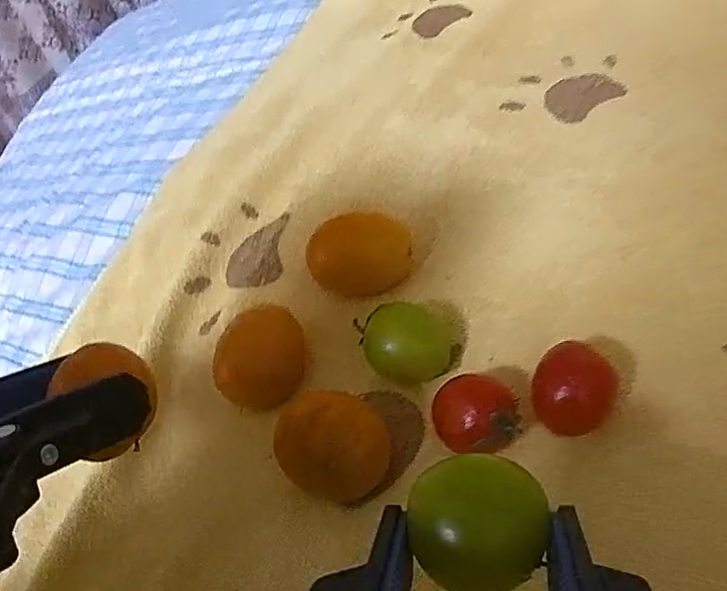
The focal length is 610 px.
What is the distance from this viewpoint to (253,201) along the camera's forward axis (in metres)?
0.32

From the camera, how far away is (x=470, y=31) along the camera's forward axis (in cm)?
36.2

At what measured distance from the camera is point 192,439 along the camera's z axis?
240 mm

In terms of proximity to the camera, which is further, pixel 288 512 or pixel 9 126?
pixel 9 126

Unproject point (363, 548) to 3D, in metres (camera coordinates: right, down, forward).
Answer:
(-0.002, 0.080, 0.182)

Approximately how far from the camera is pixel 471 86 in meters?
0.32

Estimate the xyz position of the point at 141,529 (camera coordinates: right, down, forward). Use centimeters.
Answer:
(-9.1, 8.8, 21.8)

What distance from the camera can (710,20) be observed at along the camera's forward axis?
0.28 meters

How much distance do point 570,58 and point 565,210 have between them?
12.2 centimetres

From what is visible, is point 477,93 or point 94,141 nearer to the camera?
point 477,93

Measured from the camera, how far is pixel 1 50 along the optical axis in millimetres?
1336

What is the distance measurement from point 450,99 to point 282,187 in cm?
10.0

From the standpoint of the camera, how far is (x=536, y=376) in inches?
6.96

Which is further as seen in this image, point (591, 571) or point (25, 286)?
point (25, 286)

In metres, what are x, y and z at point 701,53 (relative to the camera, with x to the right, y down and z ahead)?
(0.169, -0.134, 0.265)

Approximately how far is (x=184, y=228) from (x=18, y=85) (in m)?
1.52

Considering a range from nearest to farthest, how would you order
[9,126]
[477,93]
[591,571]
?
1. [591,571]
2. [477,93]
3. [9,126]

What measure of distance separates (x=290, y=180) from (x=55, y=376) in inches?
7.00

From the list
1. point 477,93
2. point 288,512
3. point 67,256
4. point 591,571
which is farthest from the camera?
point 67,256

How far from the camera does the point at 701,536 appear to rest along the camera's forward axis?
137 millimetres

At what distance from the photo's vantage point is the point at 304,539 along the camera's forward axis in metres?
0.19

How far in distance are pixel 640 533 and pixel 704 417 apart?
41 millimetres
